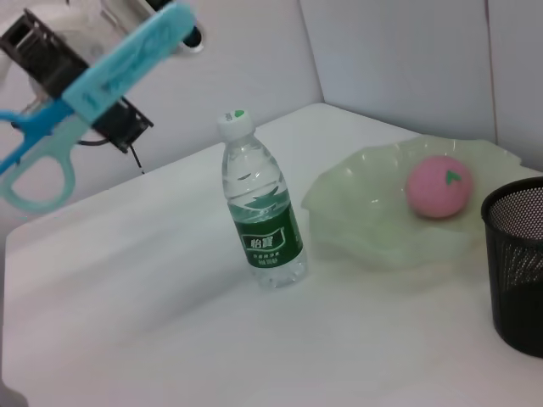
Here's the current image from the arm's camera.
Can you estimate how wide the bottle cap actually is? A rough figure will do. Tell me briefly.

The width across the bottle cap works out to 1in.

